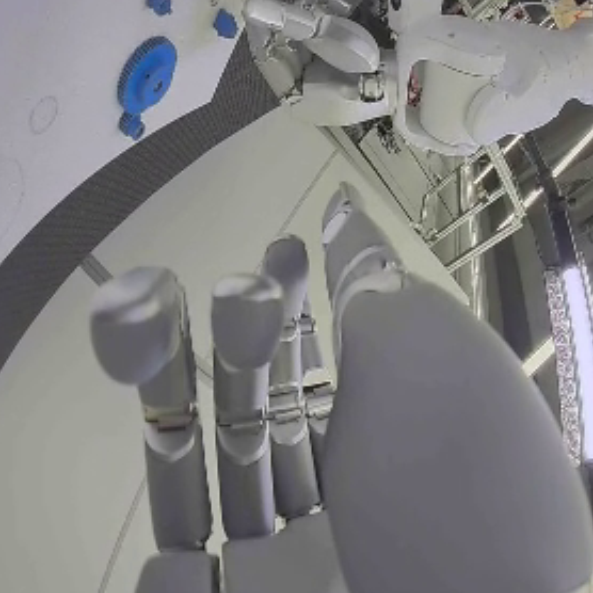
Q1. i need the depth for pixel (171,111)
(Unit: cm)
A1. Roughly 33.6 centimetres.

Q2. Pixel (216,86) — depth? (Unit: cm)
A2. That's 38.7 centimetres.

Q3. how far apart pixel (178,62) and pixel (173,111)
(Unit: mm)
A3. My estimate is 75 millimetres.

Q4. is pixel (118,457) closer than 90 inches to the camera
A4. Yes.

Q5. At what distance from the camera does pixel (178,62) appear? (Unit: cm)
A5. That's 27.1 centimetres.

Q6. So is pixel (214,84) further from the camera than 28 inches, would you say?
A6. No.

